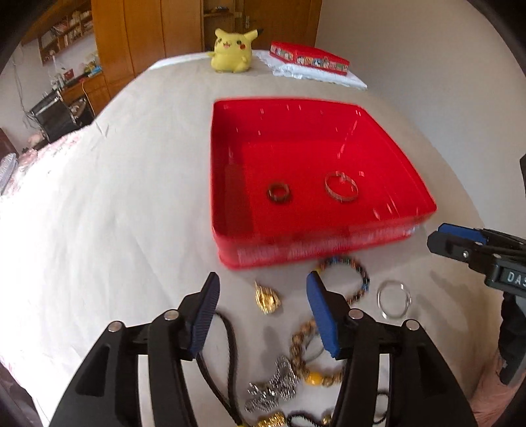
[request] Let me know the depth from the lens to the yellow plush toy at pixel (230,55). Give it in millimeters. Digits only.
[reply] 435
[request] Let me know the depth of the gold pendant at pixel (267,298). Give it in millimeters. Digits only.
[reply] 179
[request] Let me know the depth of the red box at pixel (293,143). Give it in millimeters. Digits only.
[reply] 304
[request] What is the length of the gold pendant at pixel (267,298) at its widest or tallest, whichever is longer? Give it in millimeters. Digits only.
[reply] 28
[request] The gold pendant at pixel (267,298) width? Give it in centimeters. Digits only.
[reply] 2.0
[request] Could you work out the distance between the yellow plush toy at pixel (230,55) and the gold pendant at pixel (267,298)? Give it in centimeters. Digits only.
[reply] 63.0
